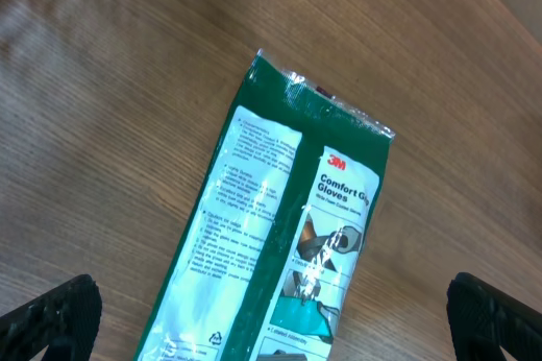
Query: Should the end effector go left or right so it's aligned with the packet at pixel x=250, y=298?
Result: Left
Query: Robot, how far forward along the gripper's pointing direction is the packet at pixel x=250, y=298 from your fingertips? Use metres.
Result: 0.092m
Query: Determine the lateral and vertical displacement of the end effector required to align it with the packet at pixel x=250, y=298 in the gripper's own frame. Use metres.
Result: 0.016m left, 0.099m down
